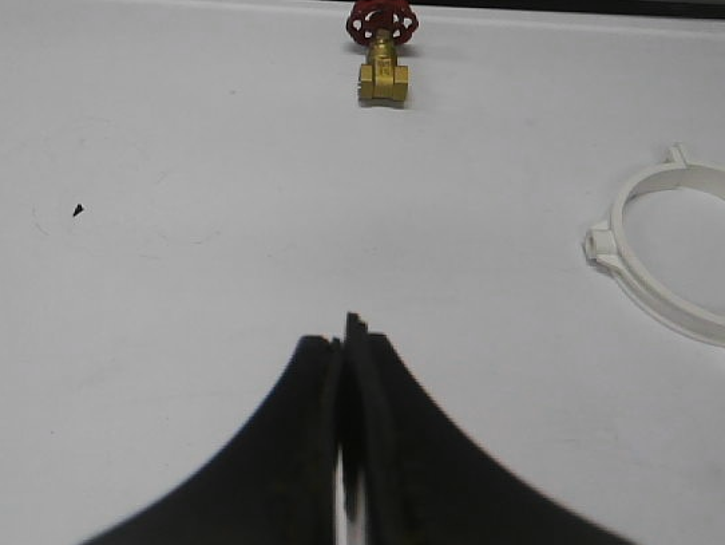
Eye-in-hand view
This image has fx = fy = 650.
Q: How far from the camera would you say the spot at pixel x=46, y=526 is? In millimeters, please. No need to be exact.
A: Around 296 millimeters
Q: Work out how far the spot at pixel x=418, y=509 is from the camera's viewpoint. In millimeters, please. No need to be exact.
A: Around 68 millimeters
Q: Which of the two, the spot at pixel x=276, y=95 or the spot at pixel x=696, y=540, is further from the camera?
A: The spot at pixel x=276, y=95
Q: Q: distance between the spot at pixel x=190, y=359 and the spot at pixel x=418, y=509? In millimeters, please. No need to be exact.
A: Around 294 millimeters
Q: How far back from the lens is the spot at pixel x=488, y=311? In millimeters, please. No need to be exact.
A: Around 376 millimeters
